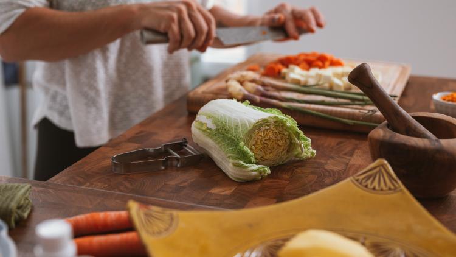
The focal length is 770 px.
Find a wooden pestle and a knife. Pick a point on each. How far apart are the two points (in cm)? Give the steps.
Wooden pestle: pixel (387, 104), depth ≈ 97.6 cm
Knife: pixel (228, 35), depth ≈ 136.7 cm
Difference in the image plane ≈ 24.2 cm
Depth difference = 136.7 − 97.6 = 39.1 cm
Straight-line distance = √(difference in the image plane² + depth difference²) = √(24.2² + 39.1²) = 46.0 cm
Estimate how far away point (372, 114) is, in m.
1.173
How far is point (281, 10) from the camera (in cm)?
155.2
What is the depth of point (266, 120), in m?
1.017
